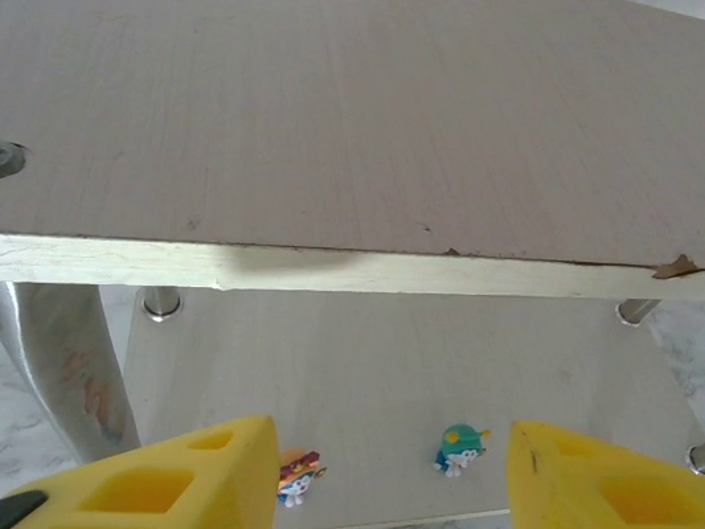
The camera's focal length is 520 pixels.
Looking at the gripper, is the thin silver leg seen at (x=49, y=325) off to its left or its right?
left
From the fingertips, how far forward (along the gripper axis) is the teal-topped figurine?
0.193 m
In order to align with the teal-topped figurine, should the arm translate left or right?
right
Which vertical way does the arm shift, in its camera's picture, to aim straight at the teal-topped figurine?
down
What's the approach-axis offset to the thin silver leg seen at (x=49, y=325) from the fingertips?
0.045 m
